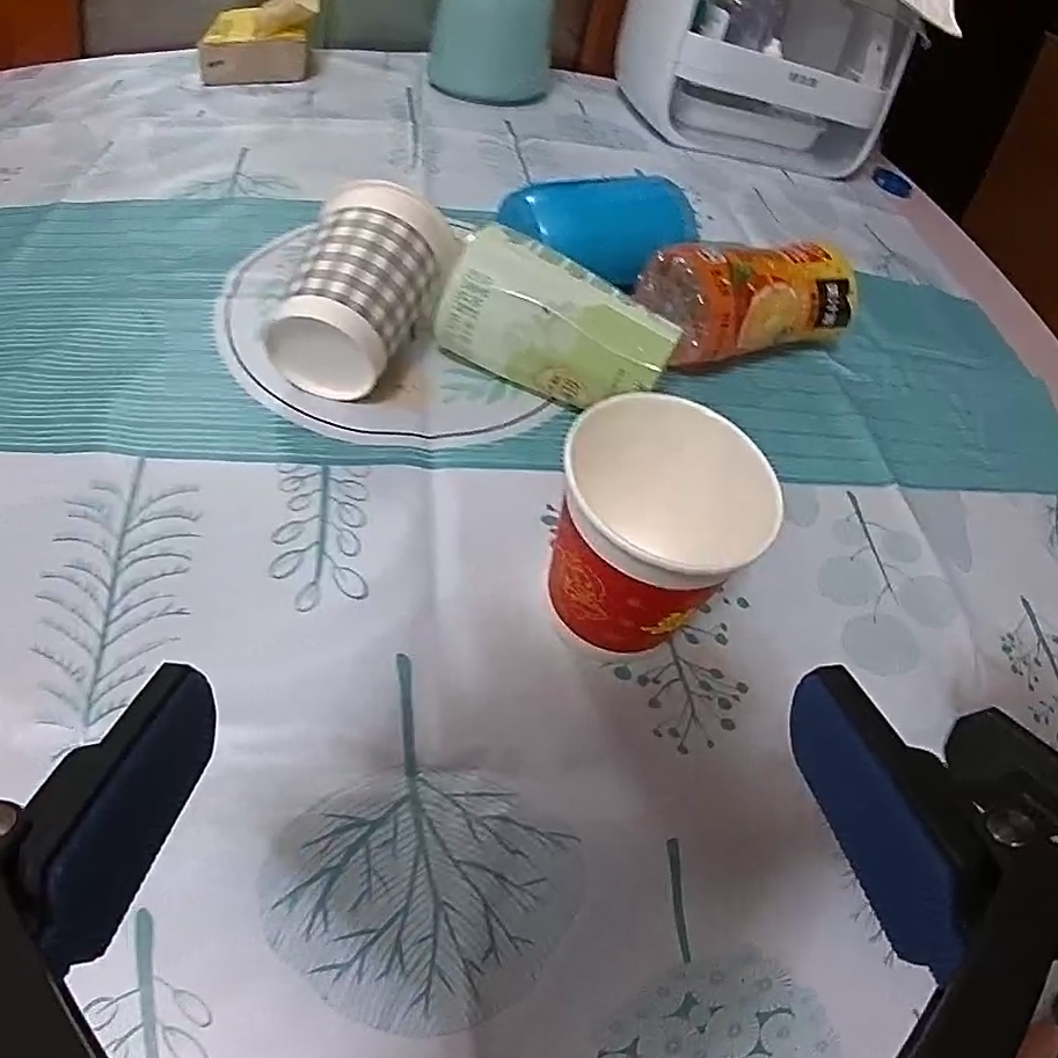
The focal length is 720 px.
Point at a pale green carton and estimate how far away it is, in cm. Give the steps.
Pixel: (552, 321)
Opposite edges: (448, 278), (659, 379)
Size in pixels = √((659 − 448)² + (379 − 278)²) = 234 px
Physical size ≈ 10.1 cm
Depth = focal length × physical size ÷ size in pixels = 720 × 10.1 ÷ 234 = 31.1 cm
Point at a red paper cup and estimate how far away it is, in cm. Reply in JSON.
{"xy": [662, 541], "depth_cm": 21.0}
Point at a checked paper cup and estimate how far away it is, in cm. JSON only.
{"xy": [355, 298], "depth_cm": 28.4}
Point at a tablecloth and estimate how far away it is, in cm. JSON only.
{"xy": [36, 593], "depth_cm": 22.8}
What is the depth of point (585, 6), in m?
0.70
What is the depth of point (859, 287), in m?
0.48
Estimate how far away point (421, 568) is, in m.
0.27
